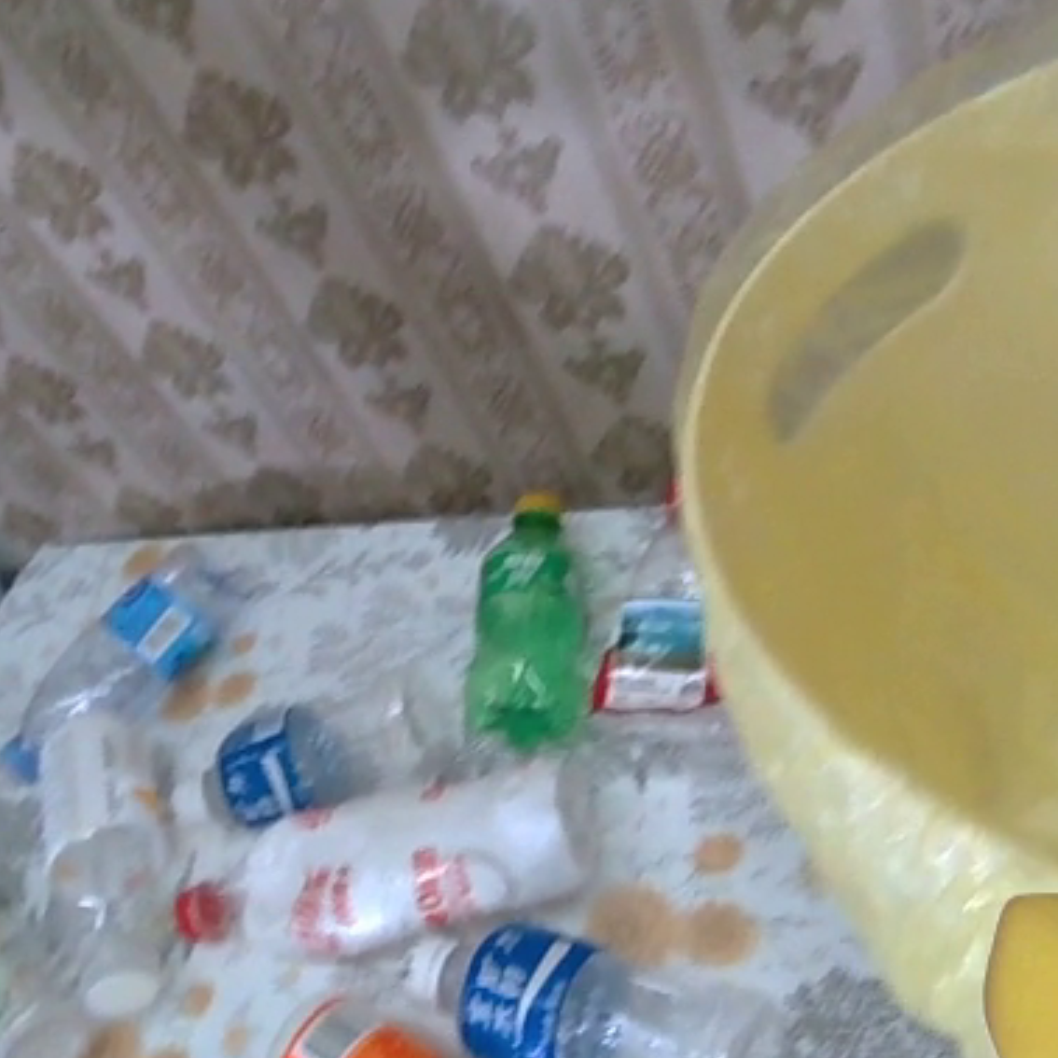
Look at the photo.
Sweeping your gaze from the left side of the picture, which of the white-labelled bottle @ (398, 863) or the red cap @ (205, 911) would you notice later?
the white-labelled bottle
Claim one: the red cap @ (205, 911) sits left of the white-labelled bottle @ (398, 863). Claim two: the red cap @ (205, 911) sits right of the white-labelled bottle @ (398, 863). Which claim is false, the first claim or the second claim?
the second claim
